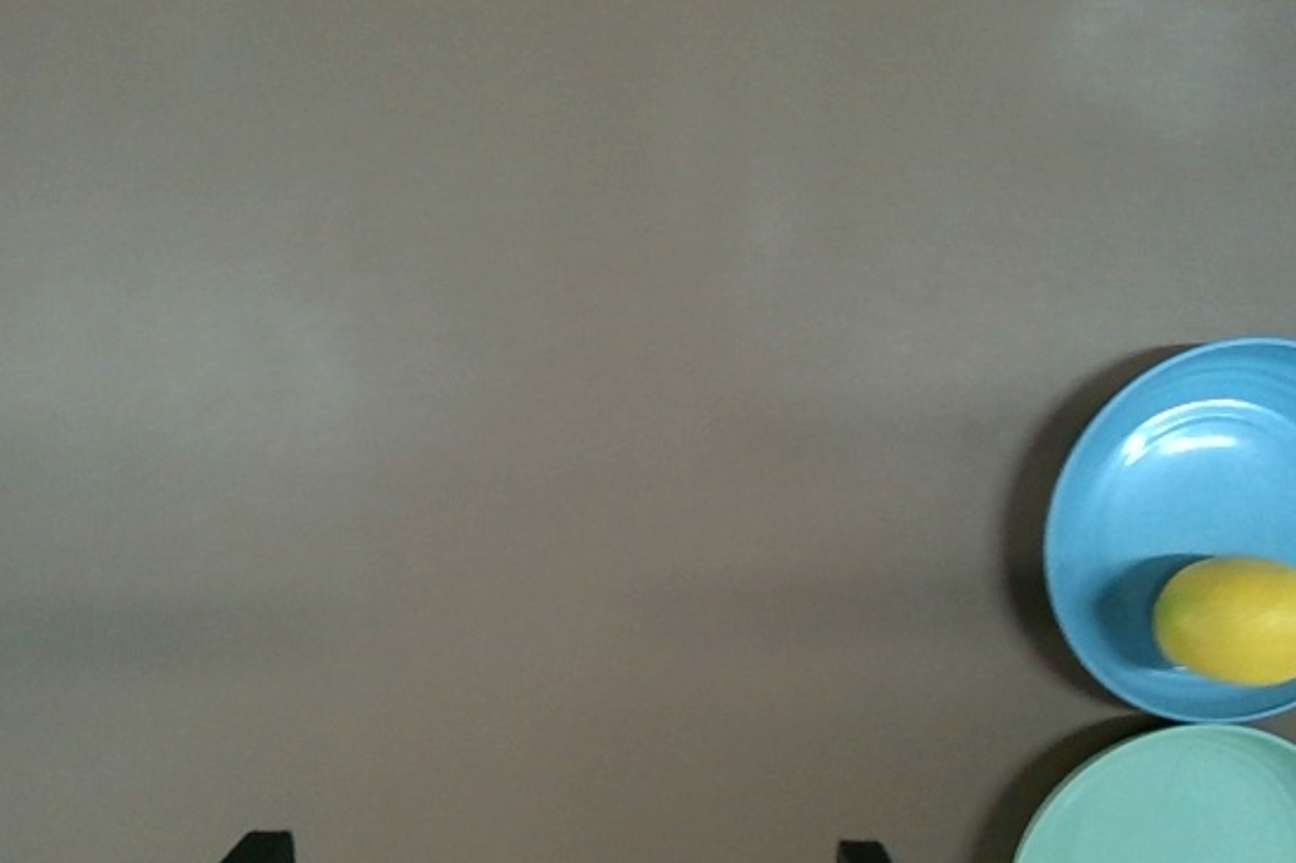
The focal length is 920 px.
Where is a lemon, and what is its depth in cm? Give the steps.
Location: (1235, 620)
Opposite edges: (1245, 559), (1245, 684)
Span in the image = 684 - 559 = 125 px
Physical span ≈ 6.0 cm
Distance = focal length · physical span / span in the image = 920 · 6.0 / 125 = 44.2 cm
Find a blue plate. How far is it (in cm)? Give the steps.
Location: (1235, 450)
Opposite edges: (1209, 346), (1209, 719)
Span in the image = 719 - 346 = 373 px
Physical span ≈ 19.5 cm
Distance = focal length · physical span / span in the image = 920 · 19.5 / 373 = 48.1 cm
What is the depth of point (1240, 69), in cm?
44.5
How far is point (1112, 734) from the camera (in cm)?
49.8
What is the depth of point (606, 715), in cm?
48.7
